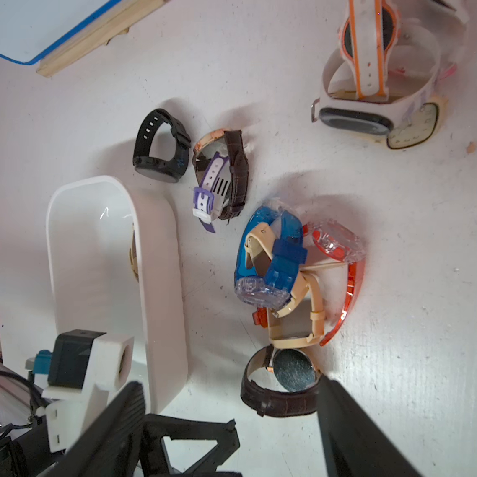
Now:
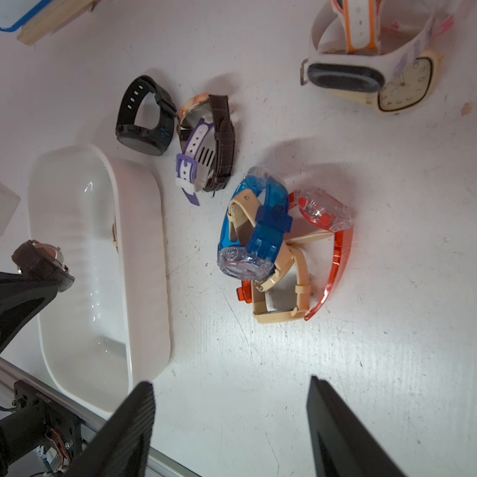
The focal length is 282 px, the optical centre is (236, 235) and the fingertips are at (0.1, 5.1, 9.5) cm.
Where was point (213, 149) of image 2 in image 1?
[228, 180]
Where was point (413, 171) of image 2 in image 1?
[421, 204]
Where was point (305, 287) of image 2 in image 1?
[319, 314]
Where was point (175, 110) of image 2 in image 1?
[190, 141]
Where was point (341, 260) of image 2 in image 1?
[354, 289]
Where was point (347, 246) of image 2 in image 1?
[360, 275]
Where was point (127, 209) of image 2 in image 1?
[146, 238]
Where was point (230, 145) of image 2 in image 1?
[244, 176]
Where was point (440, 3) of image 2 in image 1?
[443, 53]
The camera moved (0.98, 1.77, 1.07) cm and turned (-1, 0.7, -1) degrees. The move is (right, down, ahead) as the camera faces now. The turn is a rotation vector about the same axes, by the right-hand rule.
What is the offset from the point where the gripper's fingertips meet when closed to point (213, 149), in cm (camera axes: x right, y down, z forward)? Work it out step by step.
Match in image 1: (228, 180)
Lens distortion: small, but non-square pixels can throw off triangulation
Depth ≈ 22.9 cm
Right of the camera ≈ -1.9 cm
Down from the camera ≈ -6.5 cm
From the fingertips = (right, down, depth) - fingertips = (-1.9, -6.5, 22.9) - (0.1, 5.1, 9.5) = (-2.0, -11.6, 13.4) cm
Would closing now pinch that exact spot? no
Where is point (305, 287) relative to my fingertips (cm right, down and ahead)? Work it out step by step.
Match in image 1: (319, 314)
Lens distortion: small, but non-square pixels can throw off triangulation
Depth ≈ 20.7 cm
Right of the camera ≈ 5.0 cm
Down from the camera ≈ 3.6 cm
From the fingertips = (right, down, depth) - fingertips = (5.0, 3.6, 20.7) - (0.1, 5.1, 9.5) = (4.9, -1.5, 11.2) cm
Would closing now pinch that exact spot? no
